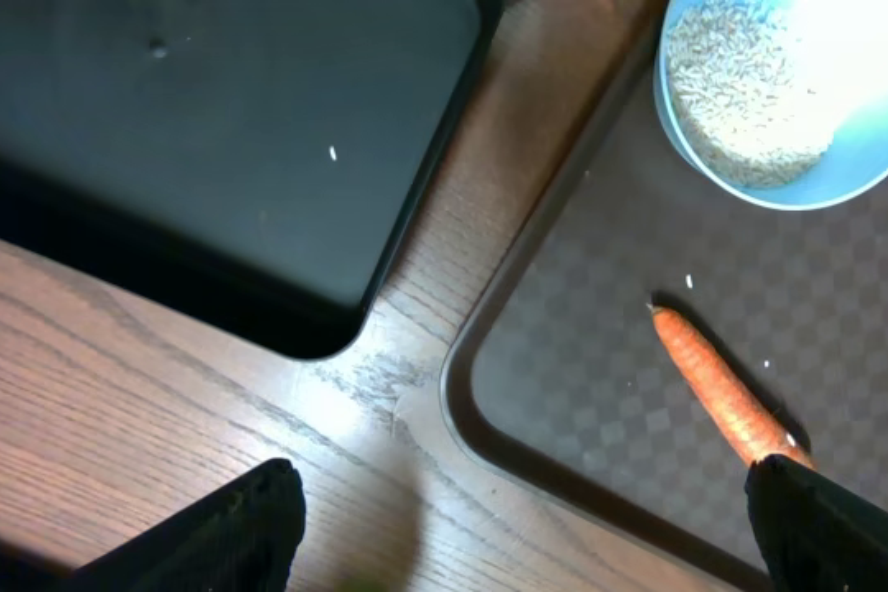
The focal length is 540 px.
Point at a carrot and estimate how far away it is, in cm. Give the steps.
Pixel: (757, 436)
Edge pixels: (705, 410), (739, 381)
Size in pixels = sqrt((739 - 705)^2 + (410 - 381)^2) = 45 px
Real size ≈ 2.2 cm
Depth = focal length * real size / size in pixels = 540 * 2.2 / 45 = 26.4 cm
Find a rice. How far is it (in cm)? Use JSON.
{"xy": [745, 92], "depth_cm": 24.1}
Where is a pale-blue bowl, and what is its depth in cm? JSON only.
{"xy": [885, 38], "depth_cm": 22.9}
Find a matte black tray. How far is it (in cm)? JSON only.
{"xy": [864, 298], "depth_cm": 28.0}
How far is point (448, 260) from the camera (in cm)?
26.4
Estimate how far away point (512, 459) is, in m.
0.282
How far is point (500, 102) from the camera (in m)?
0.251
